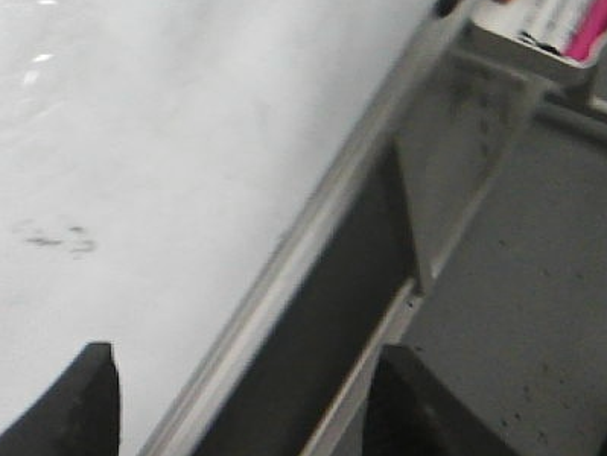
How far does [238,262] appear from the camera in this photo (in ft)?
1.001

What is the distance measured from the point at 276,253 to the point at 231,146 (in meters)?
0.050

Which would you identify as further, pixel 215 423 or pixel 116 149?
pixel 215 423

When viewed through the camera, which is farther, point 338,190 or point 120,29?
point 338,190

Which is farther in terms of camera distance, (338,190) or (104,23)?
(338,190)

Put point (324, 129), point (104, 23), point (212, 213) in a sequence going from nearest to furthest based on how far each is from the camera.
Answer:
point (104, 23), point (212, 213), point (324, 129)

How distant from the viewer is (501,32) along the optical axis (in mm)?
355

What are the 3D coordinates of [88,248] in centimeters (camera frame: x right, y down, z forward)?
(-7.9, 0.8, 27.2)

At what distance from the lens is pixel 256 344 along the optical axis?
1.022 ft

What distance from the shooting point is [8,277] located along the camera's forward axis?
260 millimetres

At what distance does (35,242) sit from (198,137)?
0.237 feet

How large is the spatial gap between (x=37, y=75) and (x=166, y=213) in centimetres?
7.0

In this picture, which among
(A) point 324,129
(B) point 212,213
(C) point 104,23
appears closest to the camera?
(C) point 104,23

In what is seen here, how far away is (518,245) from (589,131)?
231mm

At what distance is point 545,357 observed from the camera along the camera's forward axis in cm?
111.7

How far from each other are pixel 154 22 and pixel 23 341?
0.125 m

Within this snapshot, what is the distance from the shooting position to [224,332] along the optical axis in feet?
1.005

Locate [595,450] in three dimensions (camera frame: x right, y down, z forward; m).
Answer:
(0.385, 0.294, 1.060)

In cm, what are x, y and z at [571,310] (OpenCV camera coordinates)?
(38.6, 11.8, 113.9)

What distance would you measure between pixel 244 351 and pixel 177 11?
0.139 metres

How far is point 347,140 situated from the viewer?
0.327 meters

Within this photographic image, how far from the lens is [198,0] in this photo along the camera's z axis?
0.277m

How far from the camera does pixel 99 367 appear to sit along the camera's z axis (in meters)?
0.099
